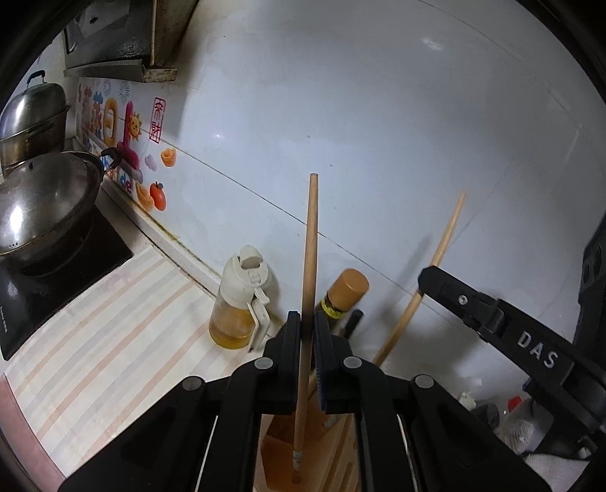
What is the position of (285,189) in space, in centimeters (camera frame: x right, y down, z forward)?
(-2.3, -8.1, 26.6)

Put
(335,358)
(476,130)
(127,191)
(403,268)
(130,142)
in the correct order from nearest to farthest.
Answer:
(335,358) < (476,130) < (403,268) < (130,142) < (127,191)

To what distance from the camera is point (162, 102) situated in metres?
0.27

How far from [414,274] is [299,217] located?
155 mm

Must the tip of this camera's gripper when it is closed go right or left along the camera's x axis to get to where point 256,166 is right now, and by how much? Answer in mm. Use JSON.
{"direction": "left", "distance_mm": 59}

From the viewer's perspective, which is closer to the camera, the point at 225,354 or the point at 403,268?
the point at 403,268

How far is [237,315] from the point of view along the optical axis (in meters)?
0.30

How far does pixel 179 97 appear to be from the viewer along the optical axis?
25.1cm

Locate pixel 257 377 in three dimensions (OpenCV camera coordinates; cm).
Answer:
(-1.5, 3.9, 6.7)

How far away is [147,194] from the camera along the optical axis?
1.309ft

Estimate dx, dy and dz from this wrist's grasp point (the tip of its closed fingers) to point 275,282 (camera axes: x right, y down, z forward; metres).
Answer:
(-0.044, 0.004, 0.220)

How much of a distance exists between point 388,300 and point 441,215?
129 mm

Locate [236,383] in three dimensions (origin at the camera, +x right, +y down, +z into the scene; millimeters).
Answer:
(-21, 40, 63)

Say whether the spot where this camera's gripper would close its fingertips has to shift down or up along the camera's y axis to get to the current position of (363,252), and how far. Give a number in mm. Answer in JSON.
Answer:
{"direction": "up", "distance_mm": 40}

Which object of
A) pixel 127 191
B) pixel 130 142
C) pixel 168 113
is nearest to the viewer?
pixel 168 113

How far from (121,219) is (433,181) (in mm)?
626

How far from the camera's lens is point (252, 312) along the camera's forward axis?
278 mm

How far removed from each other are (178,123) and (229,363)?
39.7cm

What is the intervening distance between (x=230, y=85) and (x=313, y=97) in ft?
0.37

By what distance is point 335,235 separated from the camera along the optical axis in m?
0.27

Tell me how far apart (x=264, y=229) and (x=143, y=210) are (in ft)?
1.14

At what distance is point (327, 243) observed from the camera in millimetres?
279

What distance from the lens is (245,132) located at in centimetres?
24.7

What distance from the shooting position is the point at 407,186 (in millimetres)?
206

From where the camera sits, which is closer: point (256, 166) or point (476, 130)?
point (476, 130)

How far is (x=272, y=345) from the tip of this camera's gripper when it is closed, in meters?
0.04

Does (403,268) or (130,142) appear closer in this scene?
(403,268)
